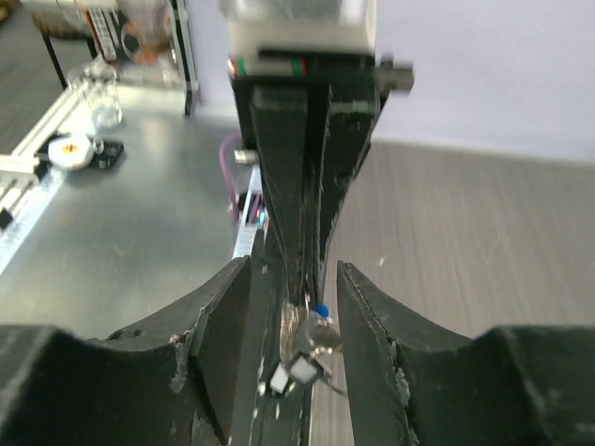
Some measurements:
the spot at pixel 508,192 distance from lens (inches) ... 28.7
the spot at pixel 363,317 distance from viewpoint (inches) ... 3.4
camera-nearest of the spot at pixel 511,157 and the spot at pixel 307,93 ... spot at pixel 307,93
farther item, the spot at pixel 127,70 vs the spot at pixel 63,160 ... spot at pixel 127,70
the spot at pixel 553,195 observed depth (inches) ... 28.8
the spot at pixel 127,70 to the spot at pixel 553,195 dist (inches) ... 39.9
